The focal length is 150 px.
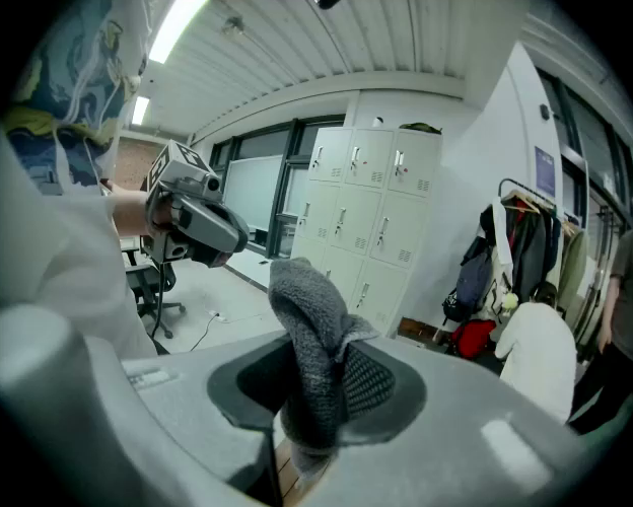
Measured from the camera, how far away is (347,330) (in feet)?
0.28

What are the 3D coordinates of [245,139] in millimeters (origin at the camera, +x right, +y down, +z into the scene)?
(-1688, -2715, 2970)

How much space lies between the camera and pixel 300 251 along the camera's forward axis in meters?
1.24

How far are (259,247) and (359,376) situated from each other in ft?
8.90

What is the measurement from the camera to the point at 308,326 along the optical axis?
0.09 metres

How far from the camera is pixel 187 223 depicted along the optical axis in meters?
0.13

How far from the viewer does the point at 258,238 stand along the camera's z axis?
280.7cm

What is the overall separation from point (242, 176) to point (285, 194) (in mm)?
1451

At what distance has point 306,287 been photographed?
0.09m

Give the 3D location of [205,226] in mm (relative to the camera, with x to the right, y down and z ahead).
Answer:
(-115, -28, 138)

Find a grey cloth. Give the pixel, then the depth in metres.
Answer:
(303, 309), 0.087 metres

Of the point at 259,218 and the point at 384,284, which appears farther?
the point at 259,218

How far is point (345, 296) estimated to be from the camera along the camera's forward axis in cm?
108.4

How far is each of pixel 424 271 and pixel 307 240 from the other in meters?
1.06

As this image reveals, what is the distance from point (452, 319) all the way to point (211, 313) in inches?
89.98

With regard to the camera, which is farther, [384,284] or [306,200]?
[306,200]

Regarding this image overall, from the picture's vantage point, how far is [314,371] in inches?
3.08

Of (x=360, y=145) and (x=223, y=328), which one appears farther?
(x=223, y=328)
